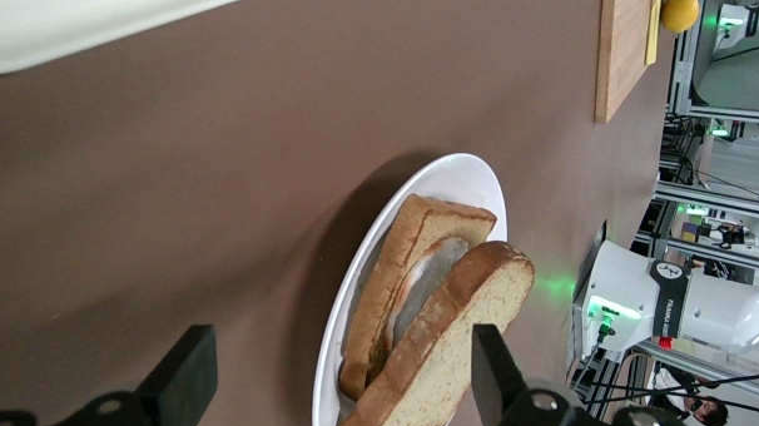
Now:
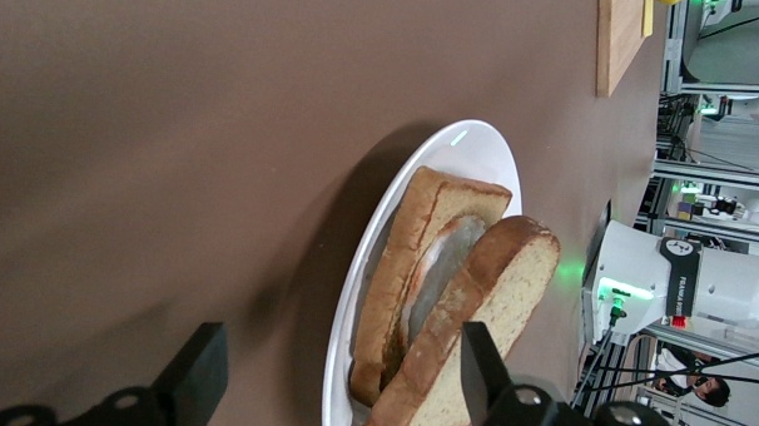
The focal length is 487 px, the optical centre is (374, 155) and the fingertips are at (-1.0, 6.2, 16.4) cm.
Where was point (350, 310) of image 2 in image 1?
[343, 316]
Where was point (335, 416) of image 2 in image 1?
[323, 408]
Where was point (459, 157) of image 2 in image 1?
[450, 183]
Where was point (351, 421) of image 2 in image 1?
[338, 412]
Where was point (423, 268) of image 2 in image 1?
[409, 283]
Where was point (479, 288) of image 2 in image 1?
[454, 304]
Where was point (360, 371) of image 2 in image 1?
[348, 369]
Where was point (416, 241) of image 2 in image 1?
[403, 259]
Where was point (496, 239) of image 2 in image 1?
[472, 262]
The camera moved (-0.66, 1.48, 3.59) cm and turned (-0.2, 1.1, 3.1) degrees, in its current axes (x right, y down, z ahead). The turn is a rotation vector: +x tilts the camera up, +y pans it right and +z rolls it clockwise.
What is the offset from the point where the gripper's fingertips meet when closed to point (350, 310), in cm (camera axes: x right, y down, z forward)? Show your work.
Match in image 1: (343, 316)
Lens distortion: small
With the camera's turn undone = (343, 316) rotated by (0.2, -1.1, -3.1) degrees = (342, 316)
Disparity in x = 342 - 350 = -8 px, too small to triangulate
Depth ≈ 22.0 cm
Right of the camera = (x - centre x) · depth / focal length = (350 - 374) · 22.0 / 487 = -1.1 cm
Down from the camera = (y - centre y) · depth / focal length = (310 - 155) · 22.0 / 487 = 7.0 cm
From the fingertips = (right, down, depth) - fingertips = (-1.1, 7.0, 22.0) - (-1.0, 6.2, 16.4) = (-0.1, 0.8, 5.6) cm
If I closed now, would that point be between the fingertips? no
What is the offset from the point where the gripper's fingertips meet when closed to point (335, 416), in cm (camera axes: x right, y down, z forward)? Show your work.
Match in image 1: (323, 408)
Lens distortion: small
With the camera's turn undone = (323, 408) rotated by (0.2, -1.1, -3.1) degrees = (327, 409)
Disparity in x = 327 - 335 = -8 px, too small to triangulate
Depth ≈ 20.8 cm
Right of the camera = (x - centre x) · depth / focal length = (335 - 374) · 20.8 / 487 = -1.7 cm
Down from the camera = (y - centre y) · depth / focal length = (416 - 155) · 20.8 / 487 = 11.1 cm
From the fingertips = (right, down, depth) - fingertips = (-1.7, 11.1, 20.8) - (-1.0, 6.2, 16.4) = (-0.7, 4.9, 4.4) cm
If I closed now, would that point be between the fingertips? no
